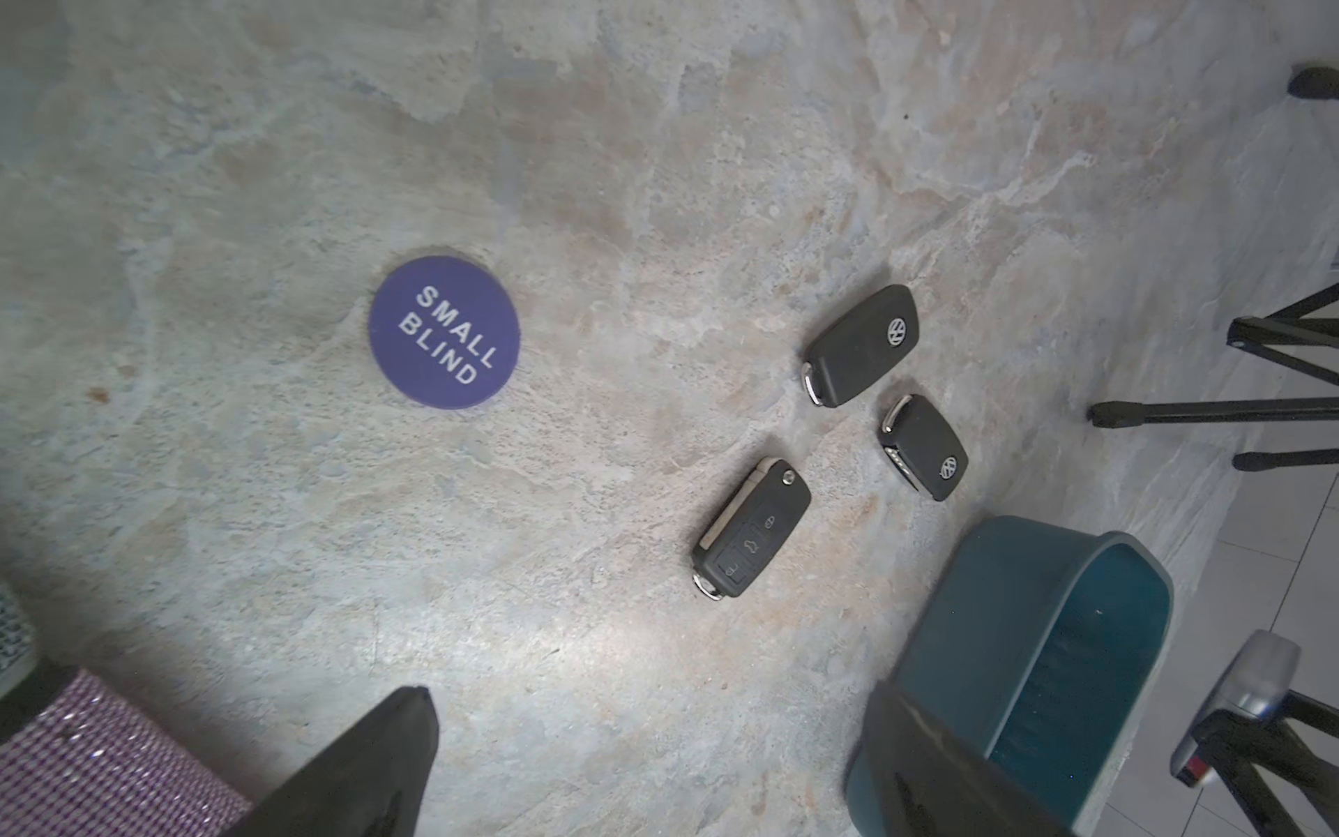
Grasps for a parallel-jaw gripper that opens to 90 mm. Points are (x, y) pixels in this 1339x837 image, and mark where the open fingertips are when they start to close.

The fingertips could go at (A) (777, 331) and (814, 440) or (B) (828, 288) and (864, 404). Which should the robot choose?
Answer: B

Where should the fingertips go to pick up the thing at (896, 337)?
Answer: [[833, 291], [865, 398]]

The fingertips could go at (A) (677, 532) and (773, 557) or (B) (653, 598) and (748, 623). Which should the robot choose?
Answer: A

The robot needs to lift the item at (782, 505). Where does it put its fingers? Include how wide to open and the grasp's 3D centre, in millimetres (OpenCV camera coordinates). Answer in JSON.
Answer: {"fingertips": [[690, 476], [786, 562]], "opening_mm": 77, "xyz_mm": [42, 39, 223]}

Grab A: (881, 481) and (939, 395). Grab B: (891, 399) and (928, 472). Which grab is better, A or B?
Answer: A

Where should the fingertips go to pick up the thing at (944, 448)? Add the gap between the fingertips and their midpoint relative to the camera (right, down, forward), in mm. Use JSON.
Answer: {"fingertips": [[886, 485], [942, 402]], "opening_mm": 56, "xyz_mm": [147, 4, 262]}

